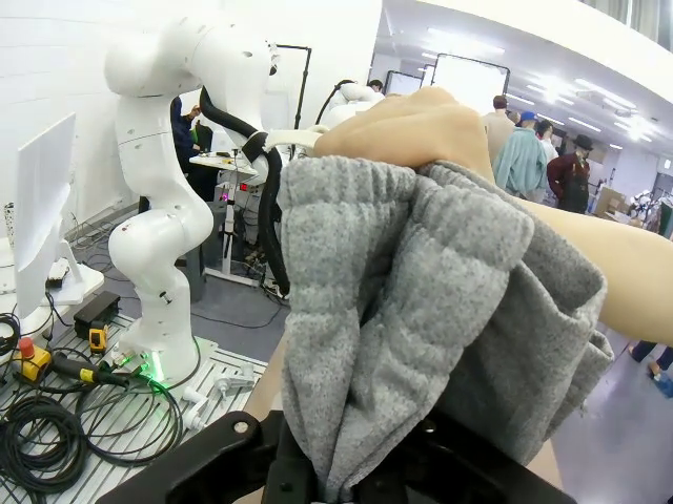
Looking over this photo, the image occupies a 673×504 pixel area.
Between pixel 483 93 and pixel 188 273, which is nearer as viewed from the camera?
pixel 188 273

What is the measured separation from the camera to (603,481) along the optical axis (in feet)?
4.47

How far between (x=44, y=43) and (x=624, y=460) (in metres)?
4.41

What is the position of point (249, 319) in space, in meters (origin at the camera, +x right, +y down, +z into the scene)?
(-0.542, 0.364, 2.300)

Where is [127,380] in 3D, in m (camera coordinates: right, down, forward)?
(-0.411, 0.235, 0.646)

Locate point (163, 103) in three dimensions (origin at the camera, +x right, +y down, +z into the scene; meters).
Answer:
(-0.318, -0.288, 0.607)

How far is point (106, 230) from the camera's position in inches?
119.55

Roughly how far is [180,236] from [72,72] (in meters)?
2.55

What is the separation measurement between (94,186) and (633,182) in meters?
7.40

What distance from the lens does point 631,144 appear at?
4.82m

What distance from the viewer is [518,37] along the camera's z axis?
328.7 centimetres

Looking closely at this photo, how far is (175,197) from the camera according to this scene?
0.71 metres

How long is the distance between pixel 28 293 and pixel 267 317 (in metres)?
1.79

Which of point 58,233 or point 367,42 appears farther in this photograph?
point 367,42

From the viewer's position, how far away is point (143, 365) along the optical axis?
0.74 meters

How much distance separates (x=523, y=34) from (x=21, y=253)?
14.147 ft

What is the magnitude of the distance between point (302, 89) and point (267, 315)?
4.863 feet

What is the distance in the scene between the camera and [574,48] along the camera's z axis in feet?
9.40

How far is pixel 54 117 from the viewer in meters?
2.08

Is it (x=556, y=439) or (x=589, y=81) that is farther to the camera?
(x=589, y=81)

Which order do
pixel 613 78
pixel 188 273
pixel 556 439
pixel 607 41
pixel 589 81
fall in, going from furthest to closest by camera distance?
pixel 589 81
pixel 613 78
pixel 607 41
pixel 188 273
pixel 556 439

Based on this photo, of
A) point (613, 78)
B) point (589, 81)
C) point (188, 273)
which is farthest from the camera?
point (589, 81)

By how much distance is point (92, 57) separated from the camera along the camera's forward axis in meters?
2.21
